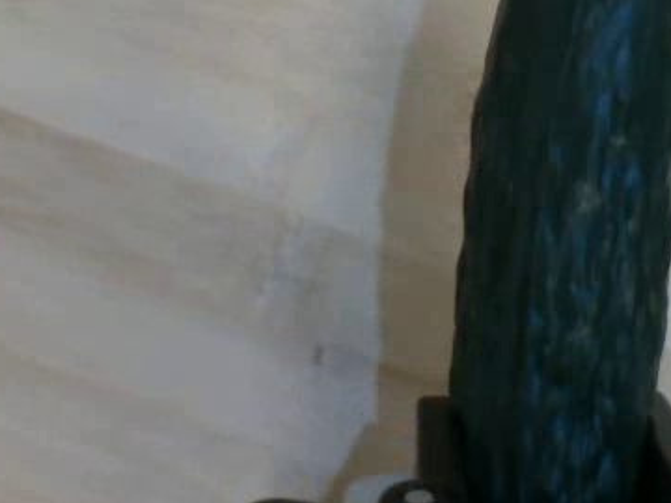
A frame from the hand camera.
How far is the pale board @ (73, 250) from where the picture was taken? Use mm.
241
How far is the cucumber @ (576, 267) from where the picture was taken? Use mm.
154
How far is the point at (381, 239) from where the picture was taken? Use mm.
248
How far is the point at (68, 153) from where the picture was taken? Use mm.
246
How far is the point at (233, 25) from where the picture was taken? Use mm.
259
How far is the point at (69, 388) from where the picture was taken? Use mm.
232
